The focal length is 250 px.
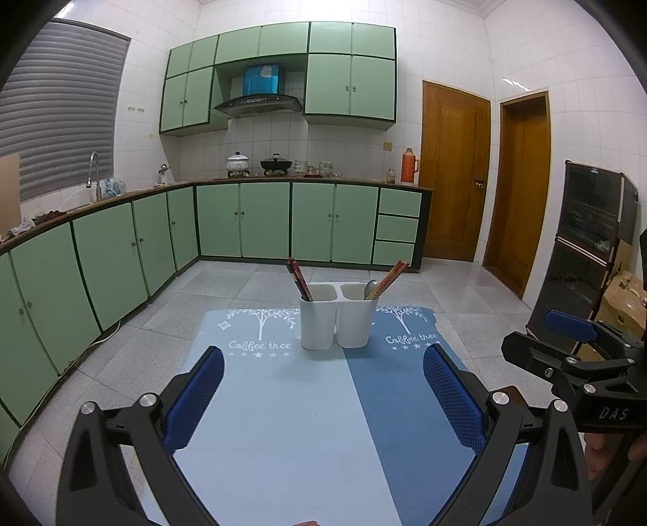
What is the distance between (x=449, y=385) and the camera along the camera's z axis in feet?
0.283

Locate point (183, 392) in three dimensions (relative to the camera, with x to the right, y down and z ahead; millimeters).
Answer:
(-53, 45, 76)

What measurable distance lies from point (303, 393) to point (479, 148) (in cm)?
300.5

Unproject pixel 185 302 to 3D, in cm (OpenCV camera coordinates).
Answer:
(-97.4, 19.5, 154.9)

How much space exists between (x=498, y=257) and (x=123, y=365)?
3.541 meters

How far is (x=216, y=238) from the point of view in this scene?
2194 mm

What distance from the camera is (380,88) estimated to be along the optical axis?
1.639 metres

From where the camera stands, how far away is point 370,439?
1.007 feet

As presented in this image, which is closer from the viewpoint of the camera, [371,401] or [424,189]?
[371,401]

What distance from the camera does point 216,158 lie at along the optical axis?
236.5 cm

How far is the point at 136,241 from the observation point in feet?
4.251

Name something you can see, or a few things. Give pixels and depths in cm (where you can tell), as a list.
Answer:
- spoon (370, 288)
- white two-compartment holder (335, 319): 47.9 cm
- two-tone blue mat (282, 424): 32.7 cm

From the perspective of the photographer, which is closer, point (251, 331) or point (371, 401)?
point (371, 401)

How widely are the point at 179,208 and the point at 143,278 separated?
71.9 centimetres

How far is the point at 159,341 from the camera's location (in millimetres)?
1152

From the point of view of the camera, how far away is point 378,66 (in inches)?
60.71

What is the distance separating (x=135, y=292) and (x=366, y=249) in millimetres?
1877

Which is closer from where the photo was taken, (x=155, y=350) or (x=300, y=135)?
(x=155, y=350)
